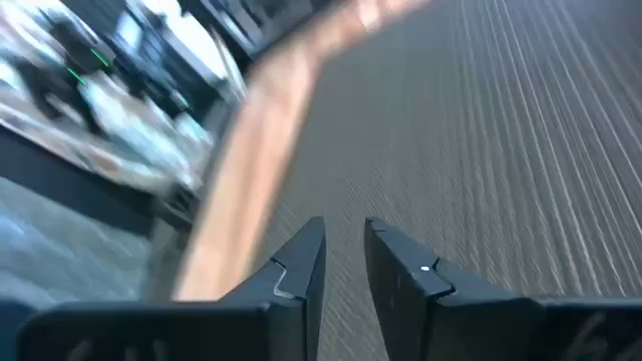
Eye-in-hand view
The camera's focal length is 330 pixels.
- Guess how far the spot at (370, 321) is from the lens. (Unit: cm) Reply in plain English.
- Close to 20.3cm.
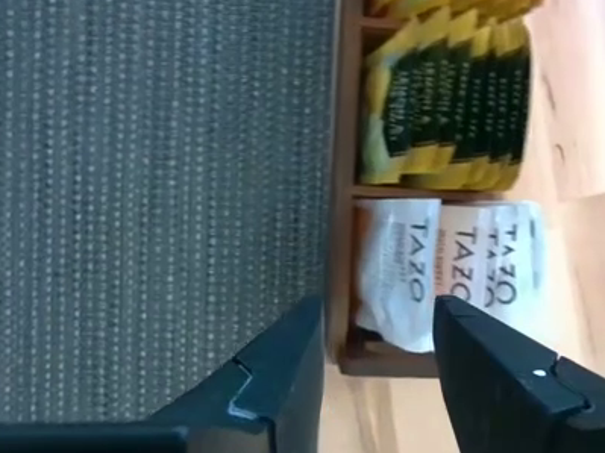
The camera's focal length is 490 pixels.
- Guess how far the spot at (87, 285) is from the lens. (Unit: cm) Reply in plain English.
- Close to 27.7cm.
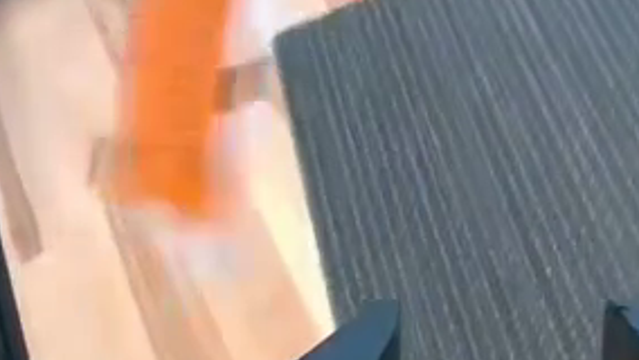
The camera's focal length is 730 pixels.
- Guess how far the spot at (262, 338) is from the lens. (Unit: cm) Reply in plain English.
- Close to 35.8cm.
